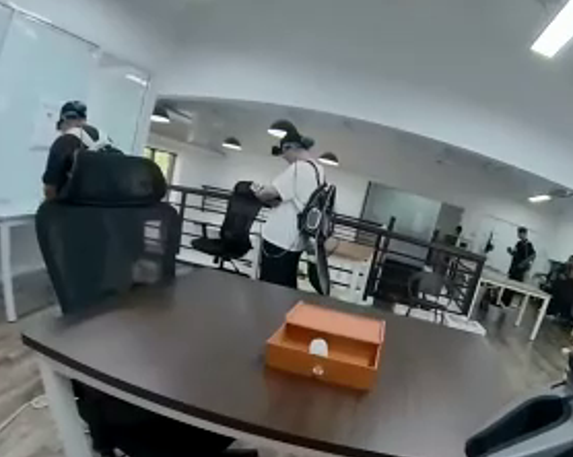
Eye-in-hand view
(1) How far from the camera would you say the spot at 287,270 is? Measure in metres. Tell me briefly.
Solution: Roughly 2.50m.
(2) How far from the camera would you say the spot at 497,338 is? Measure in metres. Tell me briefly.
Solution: Roughly 3.12m.
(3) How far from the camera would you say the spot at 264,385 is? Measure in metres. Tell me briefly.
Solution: Roughly 0.58m.
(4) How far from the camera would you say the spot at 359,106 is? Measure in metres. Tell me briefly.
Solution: Roughly 3.69m.
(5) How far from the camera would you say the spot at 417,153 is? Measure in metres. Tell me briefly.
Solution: Roughly 4.68m.
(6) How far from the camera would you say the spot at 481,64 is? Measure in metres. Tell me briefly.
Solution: Roughly 3.10m.
